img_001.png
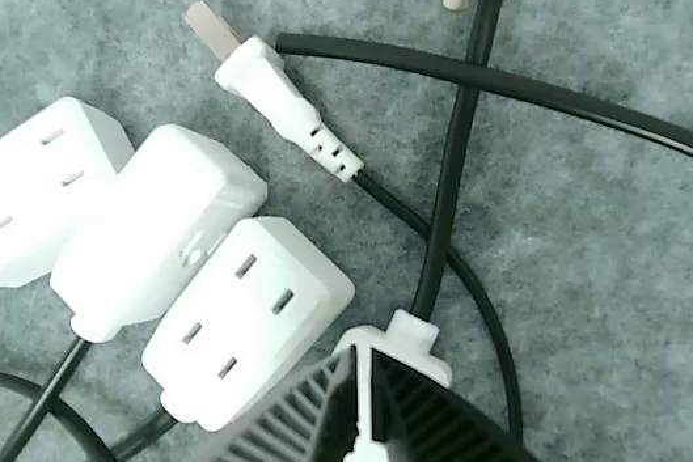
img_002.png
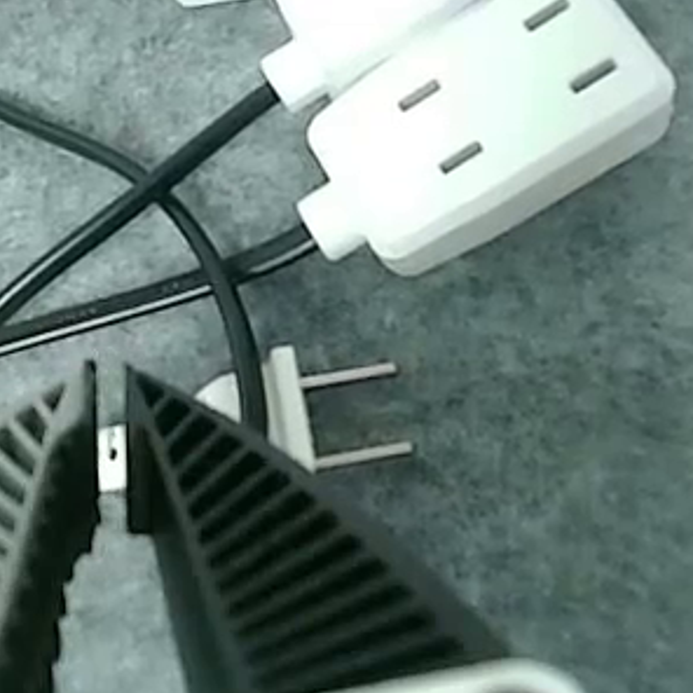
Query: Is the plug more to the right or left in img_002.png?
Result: right
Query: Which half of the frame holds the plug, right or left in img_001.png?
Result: left
